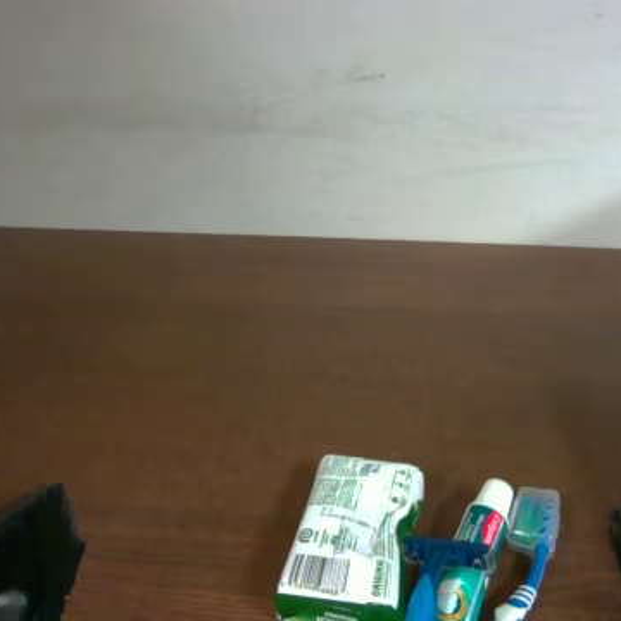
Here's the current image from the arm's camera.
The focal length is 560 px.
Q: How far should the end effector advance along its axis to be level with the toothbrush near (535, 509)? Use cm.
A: 14.3cm.
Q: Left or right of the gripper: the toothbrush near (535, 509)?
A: Right.
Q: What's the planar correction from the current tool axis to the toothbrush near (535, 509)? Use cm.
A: Right: 9.6cm / down: 14.6cm.
